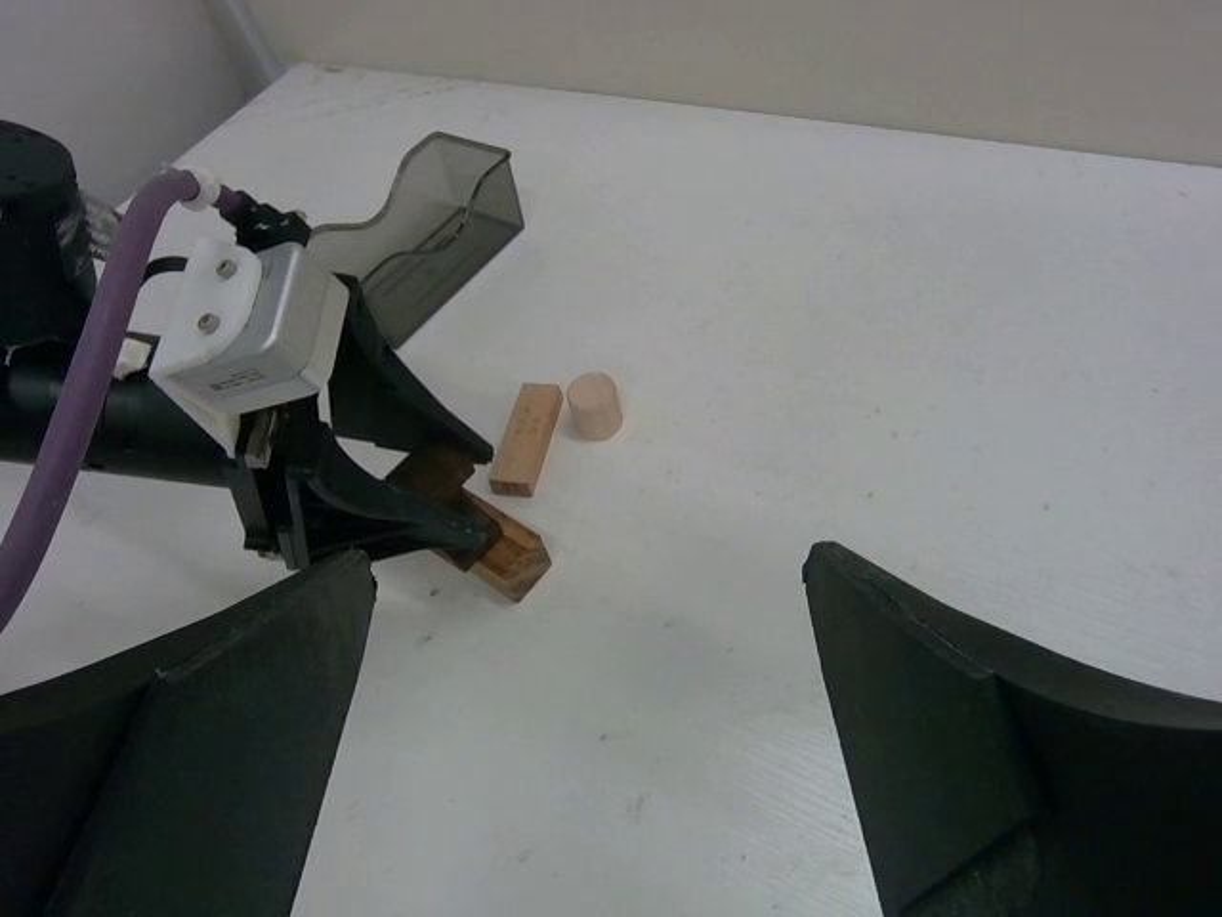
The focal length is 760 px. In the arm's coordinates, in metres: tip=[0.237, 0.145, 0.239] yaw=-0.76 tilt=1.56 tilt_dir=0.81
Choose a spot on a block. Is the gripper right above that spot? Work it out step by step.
Block: pixel (537, 411)
Spot straight below the gripper: (684, 835)
Offset right in the image ≈ -0.072 m
Offset up in the image ≈ 0.234 m
Image right, in the arm's axes = (cos(yaw), sin(yaw)) = (cos(-0.76), sin(-0.76)) = (0.725, -0.689)
Image up, in the arm's axes = (-sin(yaw), cos(yaw)) = (0.689, 0.725)
Move = offset right × image right + offset up × image up = -0.072 × (0.725, -0.689) + 0.234 × (0.689, 0.725) = (0.109, 0.219) m
Target = tip + move = (0.237, 0.145) + (0.109, 0.219) = (0.346, 0.364) m
Distance to move = √(0.109² + 0.219²) = 0.245 m
Lined up (within 0.02 m)? 0.245 ≥ 0.02, so no
